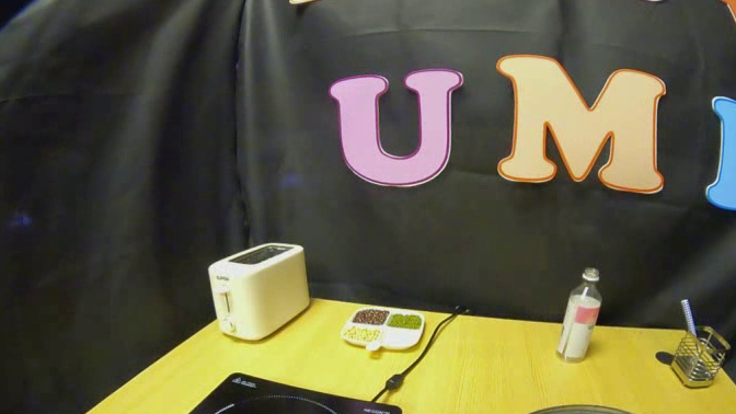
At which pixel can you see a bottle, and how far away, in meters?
(581, 329), 0.468 meters

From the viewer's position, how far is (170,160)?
0.721m

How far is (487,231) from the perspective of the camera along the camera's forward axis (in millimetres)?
683

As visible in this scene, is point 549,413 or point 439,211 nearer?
point 549,413

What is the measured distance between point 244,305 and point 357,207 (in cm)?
34.8

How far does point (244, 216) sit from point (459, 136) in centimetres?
59.4

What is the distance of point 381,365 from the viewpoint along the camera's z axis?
503 mm

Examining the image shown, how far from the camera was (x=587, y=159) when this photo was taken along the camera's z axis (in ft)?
1.875

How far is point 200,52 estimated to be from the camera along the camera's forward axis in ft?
2.487

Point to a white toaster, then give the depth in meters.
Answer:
(257, 291), 0.615 meters

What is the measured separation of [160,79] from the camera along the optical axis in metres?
0.665

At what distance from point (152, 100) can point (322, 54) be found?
413 mm

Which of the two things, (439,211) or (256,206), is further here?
(256,206)

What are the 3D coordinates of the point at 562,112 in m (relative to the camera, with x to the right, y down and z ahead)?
(0.359, -0.231, 0.587)

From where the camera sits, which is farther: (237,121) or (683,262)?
(237,121)

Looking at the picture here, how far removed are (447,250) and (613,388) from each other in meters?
0.455

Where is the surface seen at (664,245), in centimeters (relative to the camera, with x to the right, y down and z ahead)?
(60.2, 4.8, 53.0)

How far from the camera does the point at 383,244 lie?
785mm

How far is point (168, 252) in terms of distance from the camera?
0.709 metres

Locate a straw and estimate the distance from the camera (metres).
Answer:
(689,317), 0.394 metres
